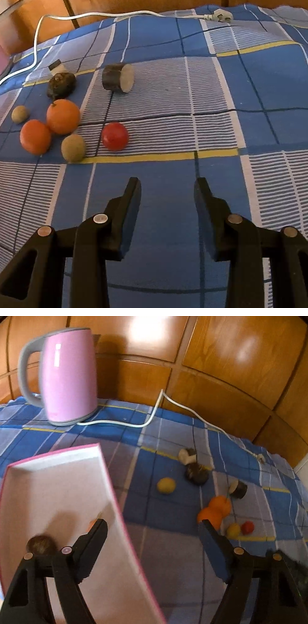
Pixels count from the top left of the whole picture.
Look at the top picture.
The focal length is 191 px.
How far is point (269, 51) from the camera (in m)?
0.217
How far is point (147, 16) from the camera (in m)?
0.313
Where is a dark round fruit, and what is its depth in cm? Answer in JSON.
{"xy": [61, 84], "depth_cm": 22.8}
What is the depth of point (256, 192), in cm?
13.1
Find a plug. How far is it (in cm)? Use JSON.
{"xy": [219, 16], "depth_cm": 28.9}
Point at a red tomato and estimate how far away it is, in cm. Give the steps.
Pixel: (115, 136)
Edges: (115, 122), (115, 151)
Size in the image = 151 − 122 = 29 px
Real size ≈ 2.6 cm
Distance = focal length × real size ÷ size in the image = 191 × 2.6 ÷ 29 = 17.1 cm
